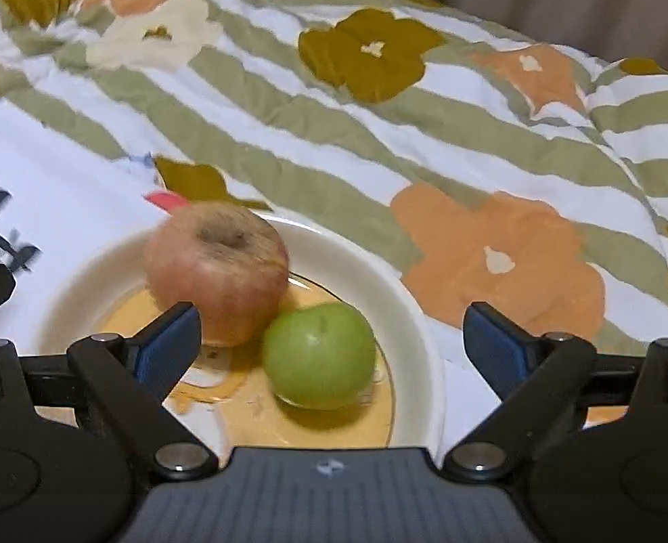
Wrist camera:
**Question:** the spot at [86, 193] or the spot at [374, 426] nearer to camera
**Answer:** spot at [374, 426]

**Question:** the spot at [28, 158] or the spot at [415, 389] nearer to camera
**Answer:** spot at [415, 389]

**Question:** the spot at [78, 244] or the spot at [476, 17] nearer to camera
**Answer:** spot at [78, 244]

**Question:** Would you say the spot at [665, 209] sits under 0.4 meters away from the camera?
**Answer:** no

